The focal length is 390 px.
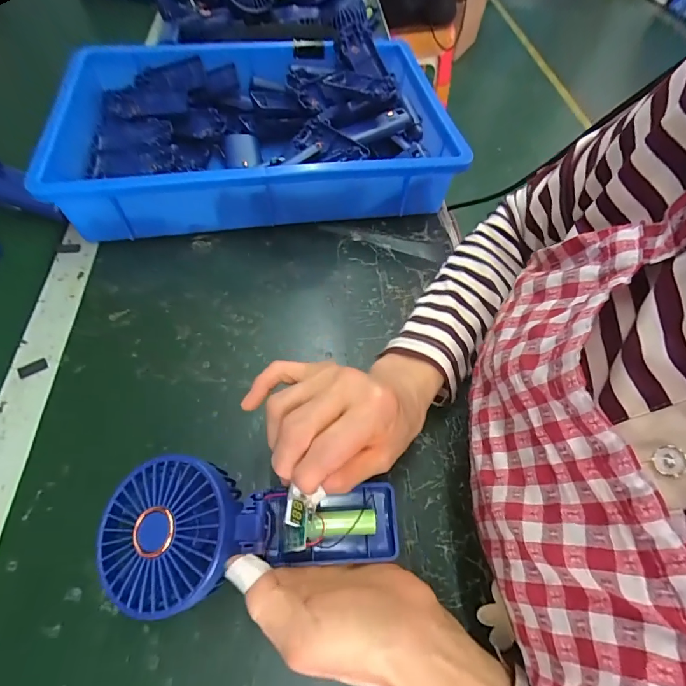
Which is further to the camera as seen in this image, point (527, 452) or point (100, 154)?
point (100, 154)

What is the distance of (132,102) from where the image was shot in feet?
1.620

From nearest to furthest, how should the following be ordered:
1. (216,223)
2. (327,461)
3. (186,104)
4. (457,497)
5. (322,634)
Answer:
(322,634), (327,461), (457,497), (216,223), (186,104)

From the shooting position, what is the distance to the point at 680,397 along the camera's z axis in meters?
0.161

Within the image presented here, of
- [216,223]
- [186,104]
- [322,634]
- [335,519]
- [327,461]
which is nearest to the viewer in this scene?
[322,634]

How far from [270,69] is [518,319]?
0.511 metres

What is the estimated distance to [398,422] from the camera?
0.234 metres

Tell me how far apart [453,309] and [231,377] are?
0.655ft

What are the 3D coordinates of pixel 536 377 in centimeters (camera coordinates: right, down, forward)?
(9.0, 1.6, 18.2)

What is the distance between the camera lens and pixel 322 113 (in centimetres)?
49.2

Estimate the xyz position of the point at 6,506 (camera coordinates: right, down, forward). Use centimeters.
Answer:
(-24.6, 11.9, 28.6)

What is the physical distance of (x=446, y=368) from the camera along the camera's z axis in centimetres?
29.5

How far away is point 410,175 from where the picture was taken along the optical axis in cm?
41.2

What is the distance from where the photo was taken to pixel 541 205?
29.8 cm

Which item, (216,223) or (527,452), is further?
(216,223)

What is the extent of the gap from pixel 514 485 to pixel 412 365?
109 mm

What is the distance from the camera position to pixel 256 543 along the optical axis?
0.768 ft

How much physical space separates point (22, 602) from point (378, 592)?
9.27 inches

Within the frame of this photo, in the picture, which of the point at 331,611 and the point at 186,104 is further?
the point at 186,104

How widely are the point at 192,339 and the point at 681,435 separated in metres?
0.352

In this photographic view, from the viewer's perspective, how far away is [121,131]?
18.93 inches

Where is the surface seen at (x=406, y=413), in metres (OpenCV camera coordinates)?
(0.039, 0.044, 0.241)

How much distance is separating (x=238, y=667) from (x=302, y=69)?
0.655m
